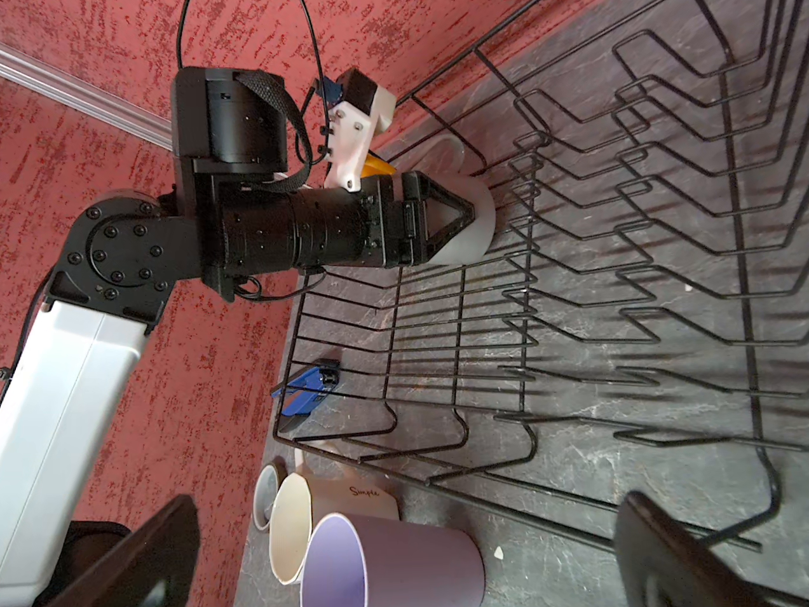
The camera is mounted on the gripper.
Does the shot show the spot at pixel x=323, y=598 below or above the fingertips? below
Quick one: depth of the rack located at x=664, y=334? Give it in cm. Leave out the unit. 29.3
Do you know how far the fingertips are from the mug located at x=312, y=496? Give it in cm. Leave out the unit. 32.5
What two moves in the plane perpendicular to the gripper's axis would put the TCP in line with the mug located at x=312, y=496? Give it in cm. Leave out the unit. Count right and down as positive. [-7.5, 24.8]
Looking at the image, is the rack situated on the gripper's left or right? right
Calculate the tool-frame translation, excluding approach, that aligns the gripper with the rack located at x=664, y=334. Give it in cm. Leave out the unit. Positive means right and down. [18.3, 7.8]
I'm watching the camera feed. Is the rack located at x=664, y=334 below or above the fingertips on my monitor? above
